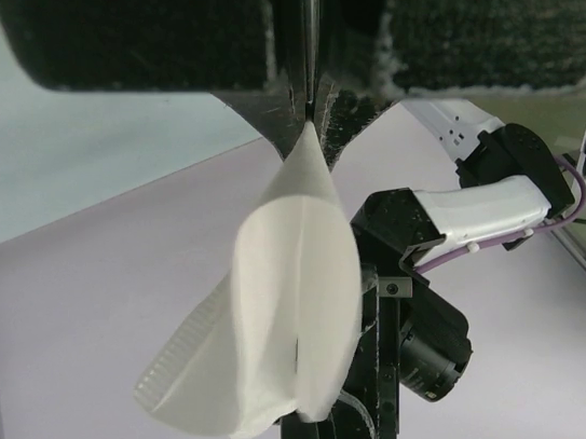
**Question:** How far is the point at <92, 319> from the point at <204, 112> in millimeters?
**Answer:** 412 millimeters

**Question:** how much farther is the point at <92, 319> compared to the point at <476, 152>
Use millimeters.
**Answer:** 235 millimeters

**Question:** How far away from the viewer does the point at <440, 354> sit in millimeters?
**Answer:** 292 millimeters

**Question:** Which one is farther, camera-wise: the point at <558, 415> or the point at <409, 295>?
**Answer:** the point at <558, 415>

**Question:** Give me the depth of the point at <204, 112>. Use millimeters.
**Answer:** 735 millimeters

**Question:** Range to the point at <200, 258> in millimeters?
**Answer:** 790 millimeters

